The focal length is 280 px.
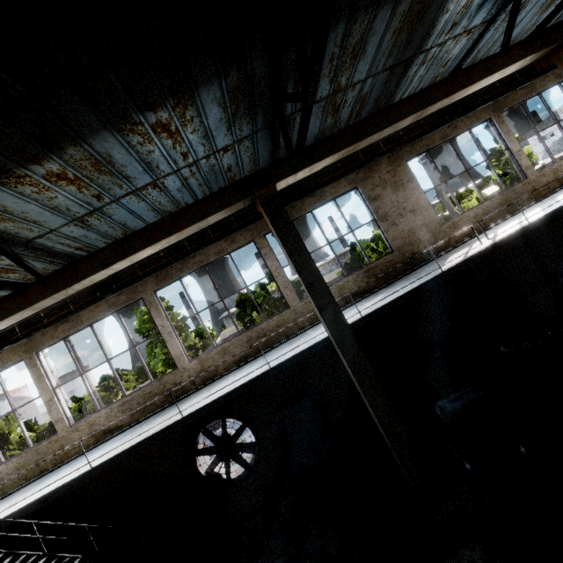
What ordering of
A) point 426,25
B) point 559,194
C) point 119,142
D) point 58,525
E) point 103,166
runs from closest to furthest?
point 119,142 → point 103,166 → point 426,25 → point 58,525 → point 559,194

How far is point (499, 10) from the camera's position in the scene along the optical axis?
25.3ft

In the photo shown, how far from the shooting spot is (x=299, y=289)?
24328mm

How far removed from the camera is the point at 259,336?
30.3 ft

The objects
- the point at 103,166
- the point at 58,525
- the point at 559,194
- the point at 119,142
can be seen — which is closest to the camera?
the point at 119,142

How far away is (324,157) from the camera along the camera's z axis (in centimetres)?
664

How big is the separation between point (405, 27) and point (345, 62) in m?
1.60

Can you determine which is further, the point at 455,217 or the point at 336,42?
the point at 455,217

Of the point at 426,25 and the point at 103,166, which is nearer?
the point at 103,166

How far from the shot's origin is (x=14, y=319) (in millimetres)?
6281

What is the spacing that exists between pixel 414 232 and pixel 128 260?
29.1ft

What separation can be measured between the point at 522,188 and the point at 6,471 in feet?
63.6

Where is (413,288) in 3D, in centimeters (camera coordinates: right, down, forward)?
(331, 17, 705)

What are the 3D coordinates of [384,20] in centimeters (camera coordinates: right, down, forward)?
(222, -561, 606)

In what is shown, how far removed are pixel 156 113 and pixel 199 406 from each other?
20.8 ft

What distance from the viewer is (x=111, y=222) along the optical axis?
788 cm

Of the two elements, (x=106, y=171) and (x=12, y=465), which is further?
(x=12, y=465)

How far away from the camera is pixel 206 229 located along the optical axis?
938 cm

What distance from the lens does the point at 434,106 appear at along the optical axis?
6.99 meters

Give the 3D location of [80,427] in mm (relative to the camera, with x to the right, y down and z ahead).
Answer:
(-6254, 4557, 8758)

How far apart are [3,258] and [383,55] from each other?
35.4 ft

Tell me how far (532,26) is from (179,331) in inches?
1066

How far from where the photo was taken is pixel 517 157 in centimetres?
1019
